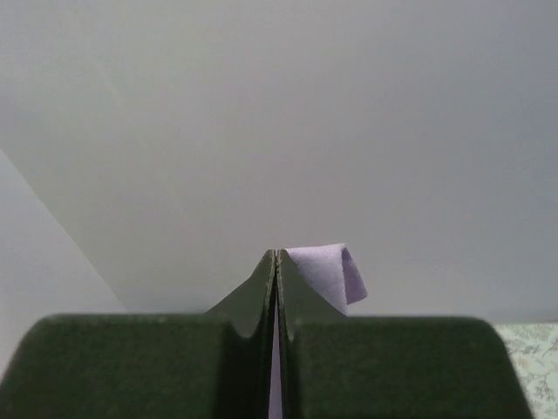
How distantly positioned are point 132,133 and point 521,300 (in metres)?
0.89

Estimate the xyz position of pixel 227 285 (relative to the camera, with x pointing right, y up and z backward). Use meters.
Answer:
(-0.140, -0.194, -0.918)

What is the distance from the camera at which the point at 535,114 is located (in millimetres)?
515

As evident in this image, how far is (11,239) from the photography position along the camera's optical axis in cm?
83.1

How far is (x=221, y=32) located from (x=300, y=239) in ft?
1.44

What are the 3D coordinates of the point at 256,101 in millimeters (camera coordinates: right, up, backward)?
(-41, 203, -622)

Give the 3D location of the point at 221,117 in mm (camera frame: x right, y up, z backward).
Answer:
(-110, 184, -658)

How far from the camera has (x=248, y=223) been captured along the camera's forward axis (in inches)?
30.98

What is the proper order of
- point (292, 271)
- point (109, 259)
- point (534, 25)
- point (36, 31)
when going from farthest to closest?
point (109, 259), point (36, 31), point (534, 25), point (292, 271)

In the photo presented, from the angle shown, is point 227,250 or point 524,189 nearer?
point 524,189

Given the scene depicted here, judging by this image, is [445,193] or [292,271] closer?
[292,271]

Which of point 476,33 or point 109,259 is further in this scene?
point 109,259

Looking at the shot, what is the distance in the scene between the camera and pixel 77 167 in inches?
32.50

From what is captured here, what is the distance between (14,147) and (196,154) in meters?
0.49

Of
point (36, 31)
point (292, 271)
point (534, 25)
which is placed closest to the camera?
point (292, 271)

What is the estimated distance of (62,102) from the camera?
0.73m

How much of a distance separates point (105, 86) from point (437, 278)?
79.3cm

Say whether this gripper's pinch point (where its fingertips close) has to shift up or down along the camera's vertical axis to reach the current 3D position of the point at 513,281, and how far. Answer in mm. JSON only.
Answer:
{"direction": "down", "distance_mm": 118}

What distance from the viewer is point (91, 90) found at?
69.9 cm

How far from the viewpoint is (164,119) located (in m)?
0.69

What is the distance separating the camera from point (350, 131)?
60.6cm

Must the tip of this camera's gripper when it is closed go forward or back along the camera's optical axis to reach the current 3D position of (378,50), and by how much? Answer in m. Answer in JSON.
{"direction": "forward", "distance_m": 0.372}

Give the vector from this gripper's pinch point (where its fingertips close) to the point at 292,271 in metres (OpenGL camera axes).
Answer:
(0.006, -0.001, 0.032)

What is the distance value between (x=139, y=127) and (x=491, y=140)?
2.177ft

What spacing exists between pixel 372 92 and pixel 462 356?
1.913 ft

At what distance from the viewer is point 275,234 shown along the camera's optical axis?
0.78m

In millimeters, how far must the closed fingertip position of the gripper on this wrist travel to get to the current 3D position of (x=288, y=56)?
498
